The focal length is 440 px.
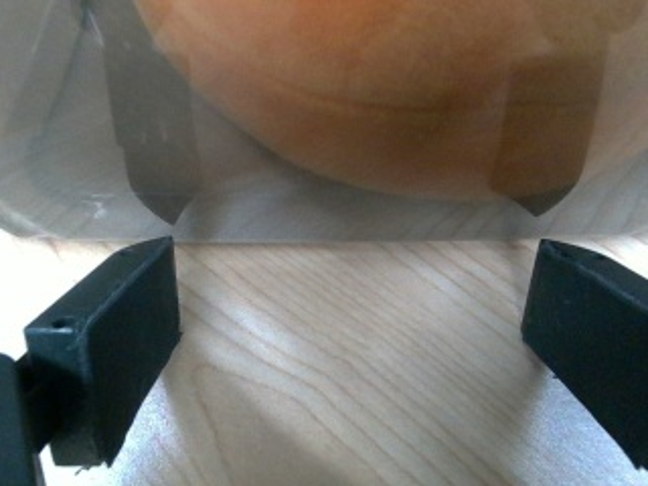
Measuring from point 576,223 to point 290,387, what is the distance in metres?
0.07

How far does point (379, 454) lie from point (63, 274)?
81 mm

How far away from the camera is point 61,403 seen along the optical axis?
0.06 meters

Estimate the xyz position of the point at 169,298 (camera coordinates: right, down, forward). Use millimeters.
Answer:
(-30, 11, 84)

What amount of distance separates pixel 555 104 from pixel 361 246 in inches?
1.95

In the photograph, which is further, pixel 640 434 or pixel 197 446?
pixel 197 446

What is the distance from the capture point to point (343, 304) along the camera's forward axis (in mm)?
106

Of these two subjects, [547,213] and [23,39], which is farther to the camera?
[547,213]

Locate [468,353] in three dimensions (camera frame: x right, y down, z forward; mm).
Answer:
(33, 25, 101)

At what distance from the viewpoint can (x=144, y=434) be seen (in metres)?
0.09

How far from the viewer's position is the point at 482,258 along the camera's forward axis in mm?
100

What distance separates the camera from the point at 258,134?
75 mm

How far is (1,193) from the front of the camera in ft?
0.29

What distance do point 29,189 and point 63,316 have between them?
0.141ft

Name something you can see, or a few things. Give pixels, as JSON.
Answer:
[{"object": "clear wall", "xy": [1, 142]}]

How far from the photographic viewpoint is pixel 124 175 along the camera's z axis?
3.31 inches

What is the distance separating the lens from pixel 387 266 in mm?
105

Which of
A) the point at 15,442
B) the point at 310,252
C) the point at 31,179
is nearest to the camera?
the point at 15,442
